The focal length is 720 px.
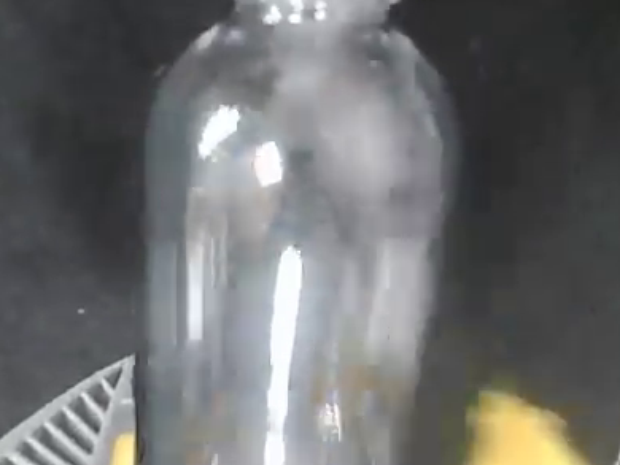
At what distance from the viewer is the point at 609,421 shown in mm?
158

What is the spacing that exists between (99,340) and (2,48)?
0.187ft

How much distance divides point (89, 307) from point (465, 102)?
0.256 feet

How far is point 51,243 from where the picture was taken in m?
0.130

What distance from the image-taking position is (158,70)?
12.2 centimetres

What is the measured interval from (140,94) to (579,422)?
11.2cm

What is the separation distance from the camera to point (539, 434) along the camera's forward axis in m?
0.115

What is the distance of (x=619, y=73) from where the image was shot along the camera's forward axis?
0.435 feet

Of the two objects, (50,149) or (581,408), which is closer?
(50,149)

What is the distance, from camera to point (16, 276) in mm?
132

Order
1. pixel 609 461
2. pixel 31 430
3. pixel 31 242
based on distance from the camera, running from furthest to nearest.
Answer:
pixel 609 461 → pixel 31 242 → pixel 31 430

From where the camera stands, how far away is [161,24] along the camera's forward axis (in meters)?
0.120

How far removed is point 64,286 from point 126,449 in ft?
0.129

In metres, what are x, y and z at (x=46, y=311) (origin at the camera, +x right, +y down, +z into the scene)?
(-0.051, 0.015, 0.135)

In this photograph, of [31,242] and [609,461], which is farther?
[609,461]

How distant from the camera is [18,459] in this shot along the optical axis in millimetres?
96

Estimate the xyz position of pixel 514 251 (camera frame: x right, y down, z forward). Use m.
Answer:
(0.038, 0.004, 0.142)

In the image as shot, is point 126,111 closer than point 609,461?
Yes

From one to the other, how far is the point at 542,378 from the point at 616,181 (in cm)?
4.2

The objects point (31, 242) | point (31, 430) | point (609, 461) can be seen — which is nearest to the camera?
point (31, 430)

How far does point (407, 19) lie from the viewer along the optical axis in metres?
0.124

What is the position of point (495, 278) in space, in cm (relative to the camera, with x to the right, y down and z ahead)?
(3.5, 0.9, 14.3)
